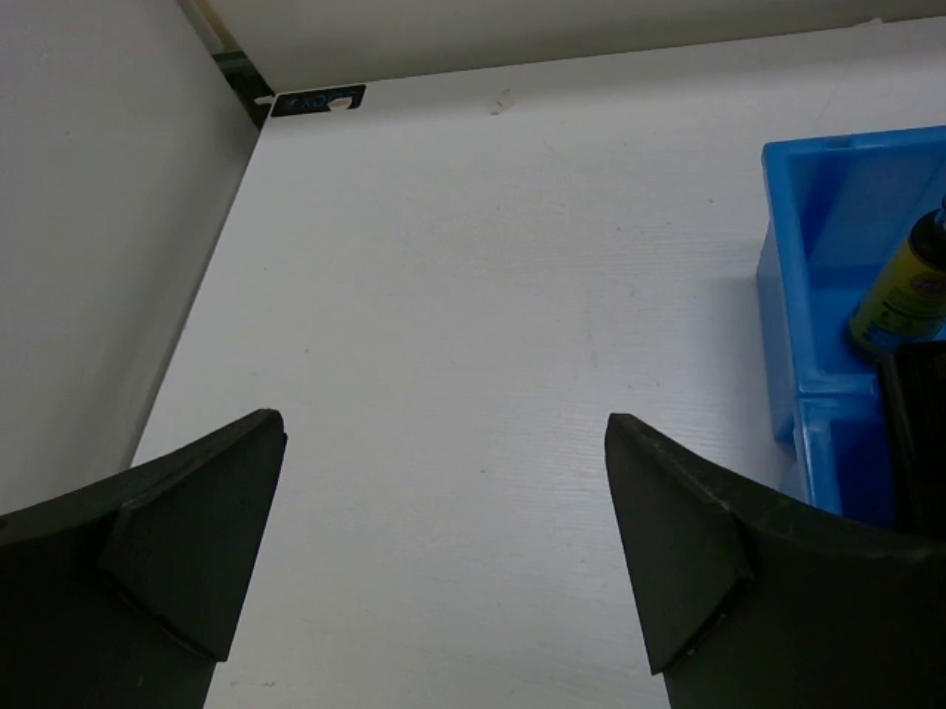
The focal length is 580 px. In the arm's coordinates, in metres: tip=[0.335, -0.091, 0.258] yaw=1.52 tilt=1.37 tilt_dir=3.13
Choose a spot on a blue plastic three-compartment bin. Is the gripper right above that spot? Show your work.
Blue plastic three-compartment bin: pixel (849, 195)
Spot straight below the gripper: (542, 565)
Gap right in the image ≈ 0.199 m
Gap up in the image ≈ 0.185 m
Image right, in the arm's axes = (cos(yaw), sin(yaw)) = (cos(1.52), sin(1.52)) = (0.051, 0.999)
Image up, in the arm's axes = (-sin(yaw), cos(yaw)) = (-0.999, 0.051)
Move = gap right × image right + gap up × image up = 0.199 × (0.051, 0.999) + 0.185 × (-0.999, 0.051) = (-0.175, 0.208) m
Target = tip + move = (0.335, -0.091) + (-0.175, 0.208) = (0.160, 0.117) m
Distance to move = √((-0.175)² + 0.208²) = 0.272 m
Lined up (within 0.02 m)? 0.272 ≥ 0.02, so no
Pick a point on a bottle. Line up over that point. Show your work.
Bottle: pixel (902, 309)
Spot straight below the gripper: (542, 565)
Gap right in the image ≈ 0.208 m
Gap up in the image ≈ 0.113 m
Image right, in the arm's axes = (cos(yaw), sin(yaw)) = (cos(1.52), sin(1.52)) = (0.051, 0.999)
Image up, in the arm's axes = (-sin(yaw), cos(yaw)) = (-0.999, 0.051)
Move = gap right × image right + gap up × image up = 0.208 × (0.051, 0.999) + 0.113 × (-0.999, 0.051) = (-0.102, 0.214) m
Target = tip + move = (0.335, -0.091) + (-0.102, 0.214) = (0.233, 0.123) m
Distance to move = √((-0.102)² + 0.214²) = 0.237 m
Already lined up (within 0.02 m)? 0.237 ≥ 0.02, so no
